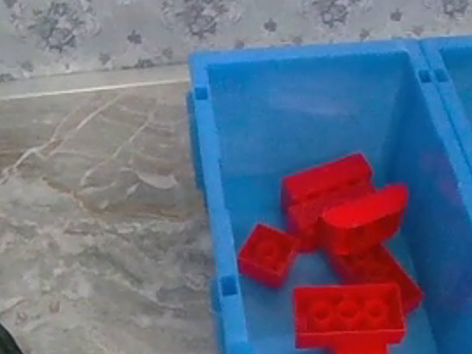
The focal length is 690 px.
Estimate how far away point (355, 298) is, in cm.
41.2
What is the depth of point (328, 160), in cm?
52.2
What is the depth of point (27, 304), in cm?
44.9
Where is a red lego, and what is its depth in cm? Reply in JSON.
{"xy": [265, 258], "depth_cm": 46.2}
